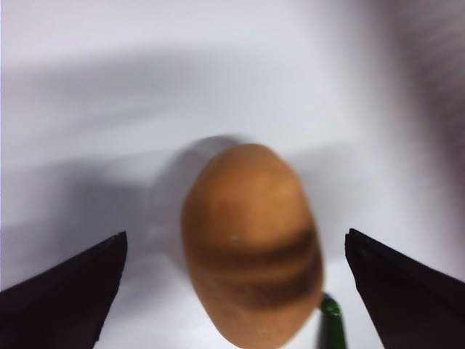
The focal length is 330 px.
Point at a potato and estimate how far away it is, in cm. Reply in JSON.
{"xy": [251, 246], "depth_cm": 12.9}
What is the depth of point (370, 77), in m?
0.23
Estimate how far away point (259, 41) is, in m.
0.22
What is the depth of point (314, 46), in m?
0.22
